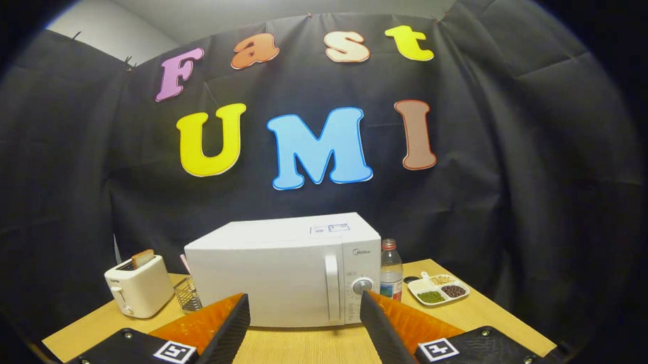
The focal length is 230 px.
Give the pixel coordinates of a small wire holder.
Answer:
(188,293)

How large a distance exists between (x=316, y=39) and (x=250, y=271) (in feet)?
3.334

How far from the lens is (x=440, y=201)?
2.522 ft

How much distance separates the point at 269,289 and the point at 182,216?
618mm

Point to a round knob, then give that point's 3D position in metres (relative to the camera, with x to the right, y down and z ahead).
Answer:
[363, 286], at (0.077, 0.222, 0.390)

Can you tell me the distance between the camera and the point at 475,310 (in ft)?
1.211

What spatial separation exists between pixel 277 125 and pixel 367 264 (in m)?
0.638

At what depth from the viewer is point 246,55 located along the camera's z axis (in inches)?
33.14

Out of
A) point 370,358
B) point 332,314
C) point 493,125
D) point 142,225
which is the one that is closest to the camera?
point 370,358

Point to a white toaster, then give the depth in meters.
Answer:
[139, 286], 0.396 meters

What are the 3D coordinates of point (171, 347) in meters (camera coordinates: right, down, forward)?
(-0.060, 0.074, 0.052)

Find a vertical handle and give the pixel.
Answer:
(332,288)

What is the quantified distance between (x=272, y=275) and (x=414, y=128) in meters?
0.723

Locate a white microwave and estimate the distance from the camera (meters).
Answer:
[287, 270], 0.396 meters

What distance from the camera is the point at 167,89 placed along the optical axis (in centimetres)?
83.8

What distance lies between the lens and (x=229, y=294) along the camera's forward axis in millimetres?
396

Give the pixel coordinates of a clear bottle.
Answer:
(392, 270)

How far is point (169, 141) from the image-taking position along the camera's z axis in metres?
0.817

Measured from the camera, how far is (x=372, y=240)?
0.394 meters

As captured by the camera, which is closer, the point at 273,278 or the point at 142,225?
the point at 273,278

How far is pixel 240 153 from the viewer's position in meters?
0.814

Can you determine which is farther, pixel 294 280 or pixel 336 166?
pixel 336 166

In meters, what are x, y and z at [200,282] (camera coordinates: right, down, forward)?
(-0.262, 0.241, 0.397)
